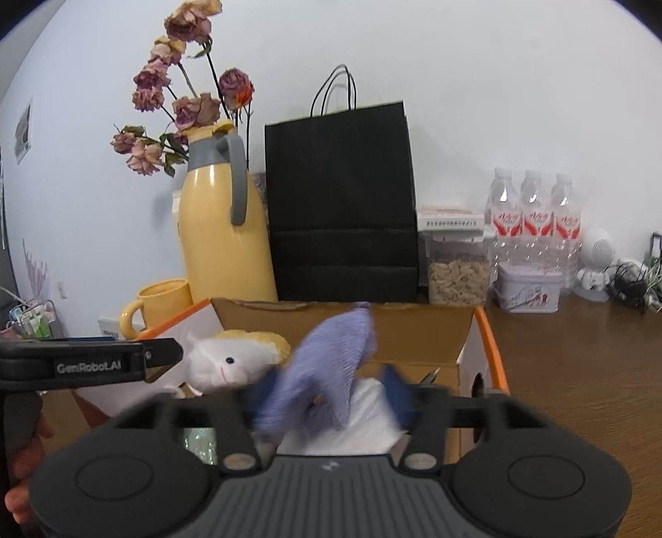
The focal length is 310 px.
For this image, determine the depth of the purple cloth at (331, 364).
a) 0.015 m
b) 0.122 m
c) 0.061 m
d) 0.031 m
b) 0.122 m
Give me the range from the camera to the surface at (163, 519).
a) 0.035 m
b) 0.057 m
a) 0.035 m
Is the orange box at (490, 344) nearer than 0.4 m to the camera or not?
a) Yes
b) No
a) Yes
